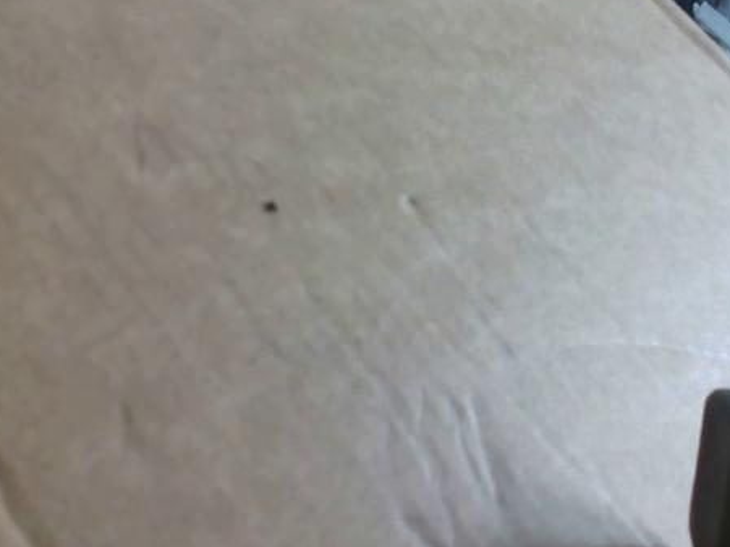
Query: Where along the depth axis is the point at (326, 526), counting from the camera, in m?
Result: About 0.113 m.
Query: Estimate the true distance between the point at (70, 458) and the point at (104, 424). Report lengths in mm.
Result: About 6 mm.
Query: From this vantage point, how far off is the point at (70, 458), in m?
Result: About 0.104 m.
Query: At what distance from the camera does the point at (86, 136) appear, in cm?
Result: About 13.7 cm.
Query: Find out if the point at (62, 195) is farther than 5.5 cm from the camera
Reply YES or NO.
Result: YES.
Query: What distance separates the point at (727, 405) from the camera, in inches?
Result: About 4.3 in.
